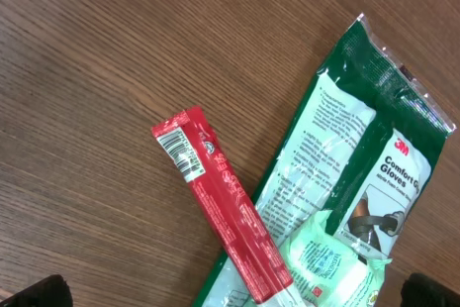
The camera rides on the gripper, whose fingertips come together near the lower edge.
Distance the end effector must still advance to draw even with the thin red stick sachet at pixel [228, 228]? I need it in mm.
86

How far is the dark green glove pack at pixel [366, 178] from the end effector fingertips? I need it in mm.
171

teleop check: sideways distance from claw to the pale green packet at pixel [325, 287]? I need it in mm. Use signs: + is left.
-56

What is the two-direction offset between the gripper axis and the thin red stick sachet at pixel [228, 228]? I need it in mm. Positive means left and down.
(+5, +37)

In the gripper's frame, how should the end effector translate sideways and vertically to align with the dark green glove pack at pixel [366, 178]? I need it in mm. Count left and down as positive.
(-94, +30)

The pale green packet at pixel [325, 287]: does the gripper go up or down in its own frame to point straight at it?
down

